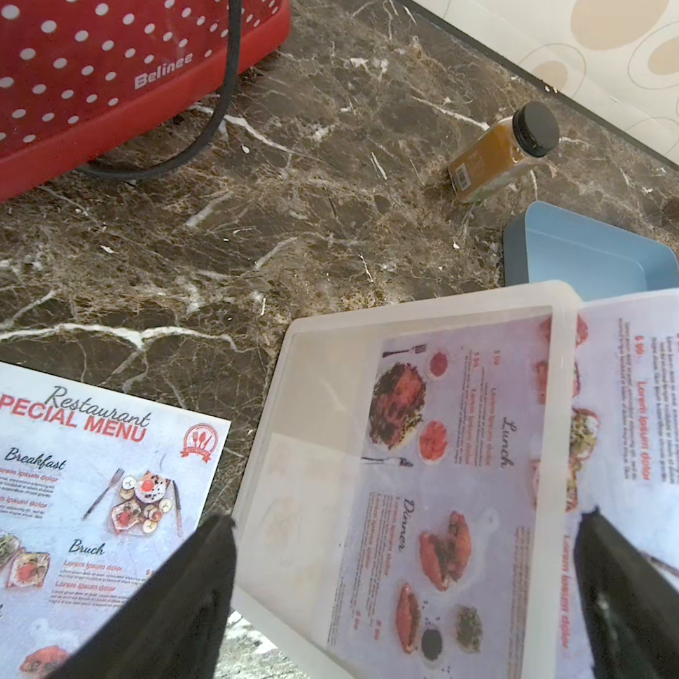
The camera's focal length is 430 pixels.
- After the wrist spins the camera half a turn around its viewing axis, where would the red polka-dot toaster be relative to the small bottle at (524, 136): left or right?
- Right
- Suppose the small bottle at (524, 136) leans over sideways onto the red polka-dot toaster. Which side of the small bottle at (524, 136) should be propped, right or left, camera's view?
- Left
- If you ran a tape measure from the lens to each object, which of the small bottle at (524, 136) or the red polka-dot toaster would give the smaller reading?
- The red polka-dot toaster
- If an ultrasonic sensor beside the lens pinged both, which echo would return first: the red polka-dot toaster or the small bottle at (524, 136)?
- The red polka-dot toaster
